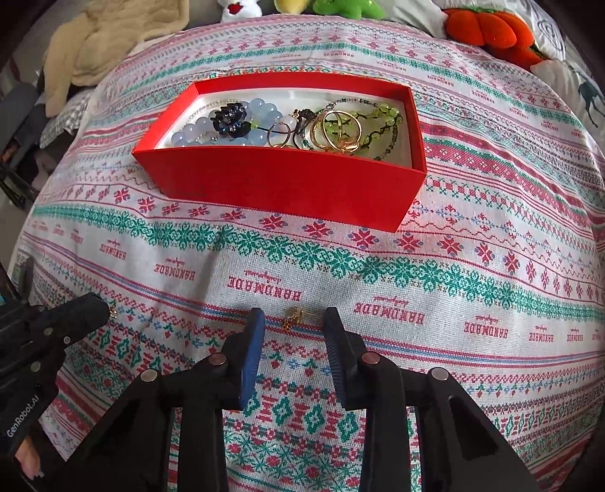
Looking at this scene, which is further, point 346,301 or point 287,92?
point 287,92

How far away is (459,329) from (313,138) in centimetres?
14.8

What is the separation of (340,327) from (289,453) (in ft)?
0.26

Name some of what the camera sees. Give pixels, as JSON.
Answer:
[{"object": "green plush toy", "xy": [344, 7]}, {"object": "orange plush pumpkin", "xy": [487, 30]}, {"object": "beige blanket", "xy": [110, 41]}]

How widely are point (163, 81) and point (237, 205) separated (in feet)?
0.94

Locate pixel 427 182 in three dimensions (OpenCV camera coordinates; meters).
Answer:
(0.101, -0.056, 0.151)

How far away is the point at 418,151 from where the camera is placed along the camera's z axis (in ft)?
0.32

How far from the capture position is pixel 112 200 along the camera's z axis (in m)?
0.15

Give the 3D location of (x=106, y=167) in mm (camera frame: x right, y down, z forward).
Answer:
(-206, -96, 175)

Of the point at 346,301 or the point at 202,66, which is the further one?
the point at 202,66

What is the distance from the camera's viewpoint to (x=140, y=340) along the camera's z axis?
127mm

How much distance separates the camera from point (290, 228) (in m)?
0.15

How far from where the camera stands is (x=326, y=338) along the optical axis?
0.346 ft

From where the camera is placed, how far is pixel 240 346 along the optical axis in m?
0.08

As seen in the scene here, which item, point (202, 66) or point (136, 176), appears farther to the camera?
point (202, 66)

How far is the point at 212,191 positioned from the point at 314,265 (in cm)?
8.7

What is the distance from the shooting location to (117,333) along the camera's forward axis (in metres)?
0.13

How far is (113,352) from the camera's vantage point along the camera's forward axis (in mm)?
119
